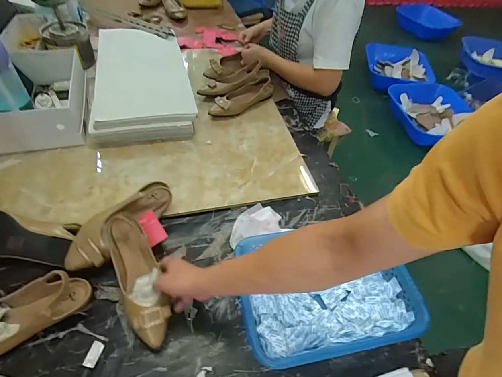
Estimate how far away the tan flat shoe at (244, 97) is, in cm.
100.1
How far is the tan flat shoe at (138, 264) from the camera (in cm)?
60.1
